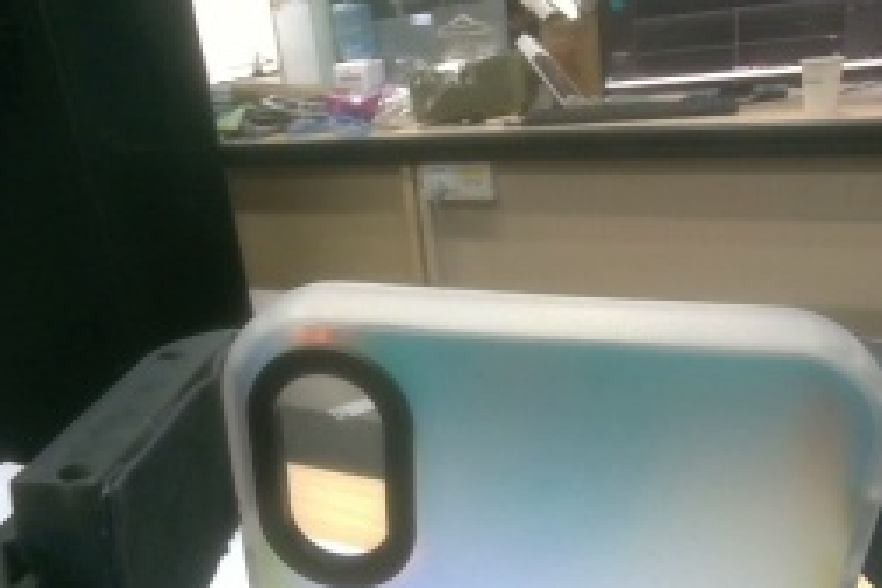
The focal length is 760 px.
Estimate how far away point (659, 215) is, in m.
1.539
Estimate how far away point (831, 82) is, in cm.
135.5
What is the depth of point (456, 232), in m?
1.741
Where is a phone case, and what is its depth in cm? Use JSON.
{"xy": [635, 446], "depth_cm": 7.7}
